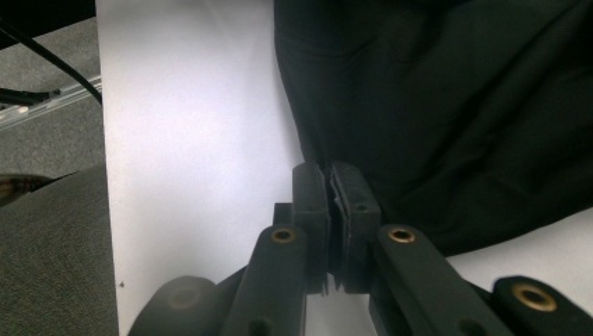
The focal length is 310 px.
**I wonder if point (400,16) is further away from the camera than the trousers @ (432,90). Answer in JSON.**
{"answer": true}

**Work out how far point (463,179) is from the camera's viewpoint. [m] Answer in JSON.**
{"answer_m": 0.104}

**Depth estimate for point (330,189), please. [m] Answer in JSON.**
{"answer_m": 0.090}

